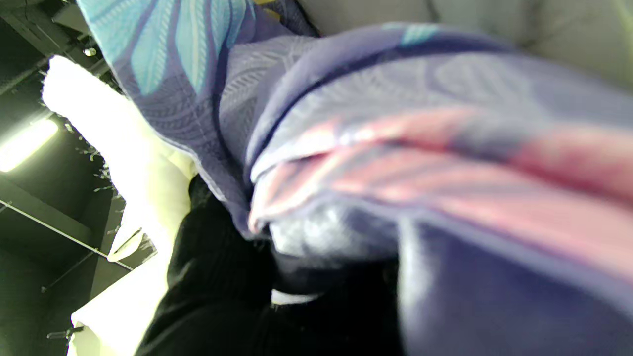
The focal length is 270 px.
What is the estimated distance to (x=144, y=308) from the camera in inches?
35.54

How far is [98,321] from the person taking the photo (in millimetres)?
966

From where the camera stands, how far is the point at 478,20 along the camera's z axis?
5.2 cm

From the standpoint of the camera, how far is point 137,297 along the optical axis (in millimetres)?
937

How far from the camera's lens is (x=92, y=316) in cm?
98.7

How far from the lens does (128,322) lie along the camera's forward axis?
907 millimetres

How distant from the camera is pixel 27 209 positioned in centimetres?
272.0

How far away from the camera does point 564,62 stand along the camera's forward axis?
0.149 ft
